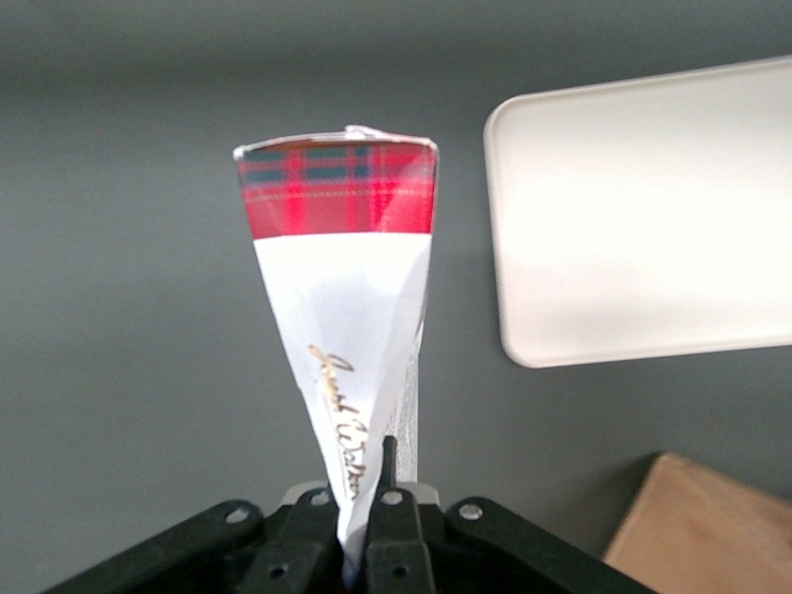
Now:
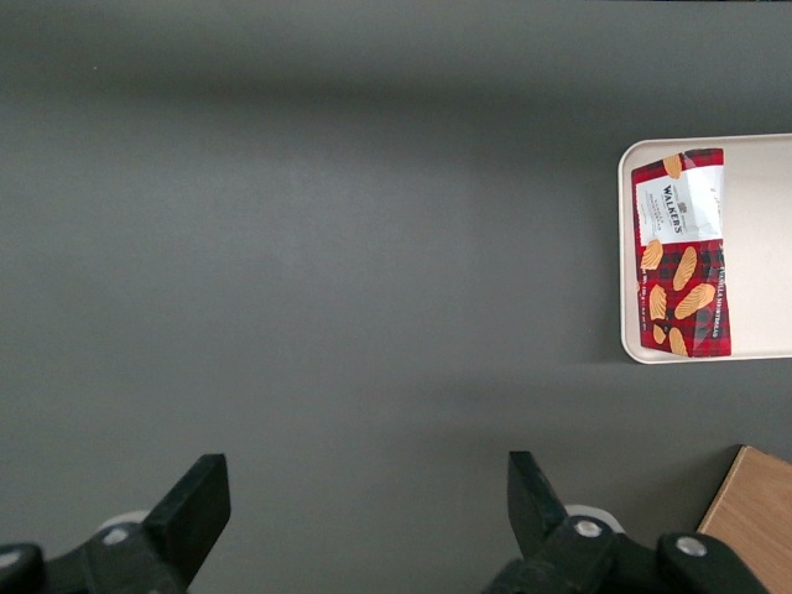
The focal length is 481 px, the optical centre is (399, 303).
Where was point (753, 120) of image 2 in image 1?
[653, 57]
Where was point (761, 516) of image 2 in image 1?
[666, 541]
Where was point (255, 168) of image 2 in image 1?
[74, 177]
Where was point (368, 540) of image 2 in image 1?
hidden
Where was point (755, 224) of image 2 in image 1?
[664, 189]
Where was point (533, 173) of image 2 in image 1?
hidden
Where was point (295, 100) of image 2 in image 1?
[104, 93]
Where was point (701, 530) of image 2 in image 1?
[615, 548]
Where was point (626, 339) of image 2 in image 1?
[513, 339]
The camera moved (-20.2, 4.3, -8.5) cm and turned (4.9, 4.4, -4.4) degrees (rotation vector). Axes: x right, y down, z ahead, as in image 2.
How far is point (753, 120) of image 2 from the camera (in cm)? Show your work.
In image 1: (653, 57)
Lens distortion: small
With the camera's turn undone = (653, 57) rotated by (-4.9, -4.4, 4.4) degrees = (614, 132)
Parallax in x = 614 - 753 = -139 px
Pixels from centre = 614 - 399 = 215 px
Depth = (focal length * move right - pixels from centre * move ahead) / parallax = (481 * (-20.2) - 215 * (-8.5)) / (-139) = (-9716.2 - (-1827.5)) / (-139) = -7888.7 / (-139) = 56.8 cm
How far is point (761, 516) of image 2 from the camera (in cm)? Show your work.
In image 1: (666, 541)
Lens distortion: small
With the camera's turn undone = (666, 541) rotated by (-4.9, -4.4, 4.4) degrees = (611, 603)
Parallax in x = 611 - 761 = -150 px
Pixels from centre = 611 - 399 = 212 px
Depth = (focal length * move right - pixels from centre * move ahead) / parallax = (481 * (-20.2) - 212 * (-8.5)) / (-150) = (-9716.2 - (-1802)) / (-150) = -7914.2 / (-150) = 52.8 cm
